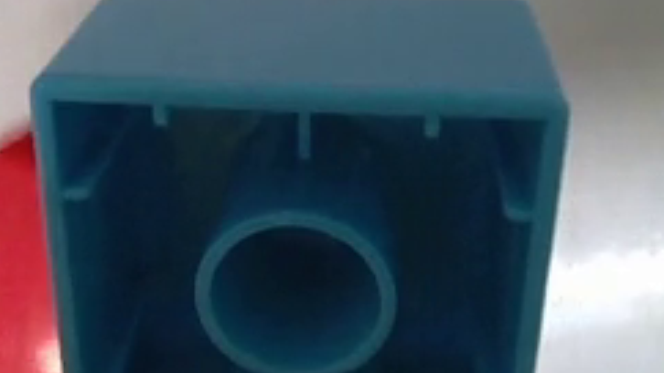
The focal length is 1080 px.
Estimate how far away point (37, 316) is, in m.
0.14
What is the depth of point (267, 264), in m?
0.08
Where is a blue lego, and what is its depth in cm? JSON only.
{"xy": [303, 182], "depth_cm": 7.2}
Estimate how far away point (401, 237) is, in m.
0.08
